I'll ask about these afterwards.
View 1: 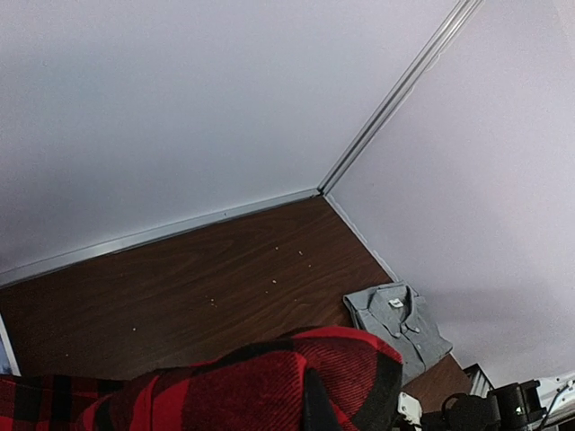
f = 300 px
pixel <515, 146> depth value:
54.5cm.
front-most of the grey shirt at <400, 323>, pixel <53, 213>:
Pixel <53, 213>.
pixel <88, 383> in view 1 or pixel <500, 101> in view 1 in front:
Pixel <88, 383> in view 1.
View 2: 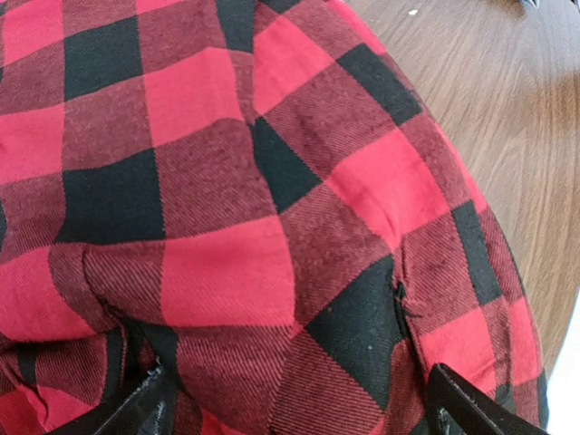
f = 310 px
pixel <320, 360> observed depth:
8.2cm.
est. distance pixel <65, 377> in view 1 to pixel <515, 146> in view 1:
92.7cm.
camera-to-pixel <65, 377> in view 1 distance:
28.6cm.
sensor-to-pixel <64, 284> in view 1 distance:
36.3cm.
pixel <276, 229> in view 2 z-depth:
9.3cm.
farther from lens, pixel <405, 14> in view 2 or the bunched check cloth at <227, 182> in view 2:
Pixel <405, 14> in view 2.
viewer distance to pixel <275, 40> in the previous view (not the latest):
36.4cm.
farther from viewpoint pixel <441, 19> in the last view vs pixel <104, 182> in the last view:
Pixel <441, 19> in the last view.
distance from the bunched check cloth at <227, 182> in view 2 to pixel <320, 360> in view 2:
6.1cm.
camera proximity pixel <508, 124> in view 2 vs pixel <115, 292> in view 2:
Pixel <115, 292> in view 2.
